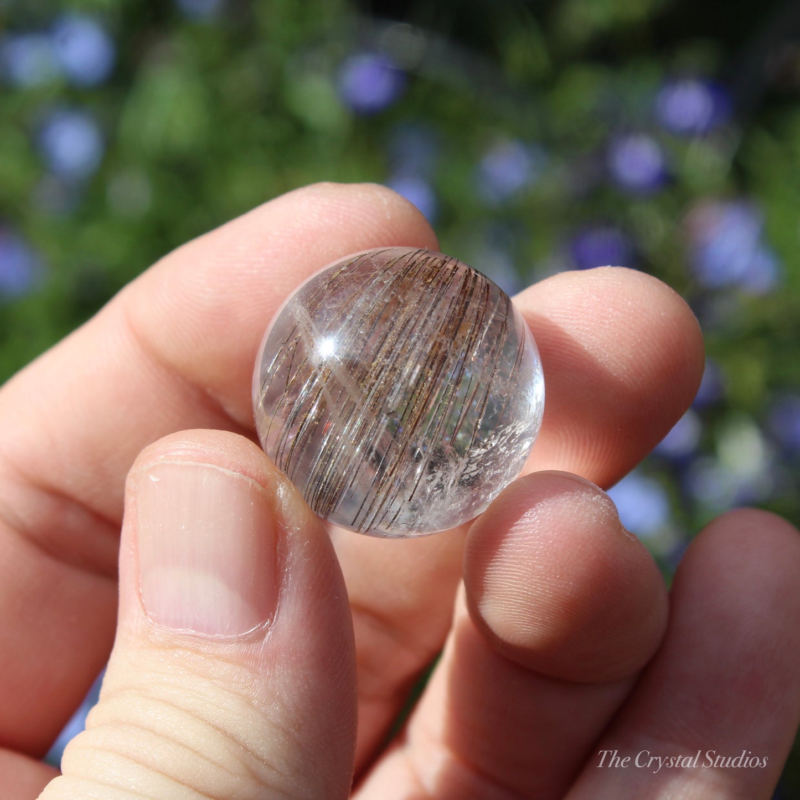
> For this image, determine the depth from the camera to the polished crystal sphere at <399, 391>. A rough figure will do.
roughly 11 cm
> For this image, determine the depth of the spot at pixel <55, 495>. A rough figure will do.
roughly 14 cm
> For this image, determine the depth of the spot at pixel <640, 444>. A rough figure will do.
roughly 13 cm
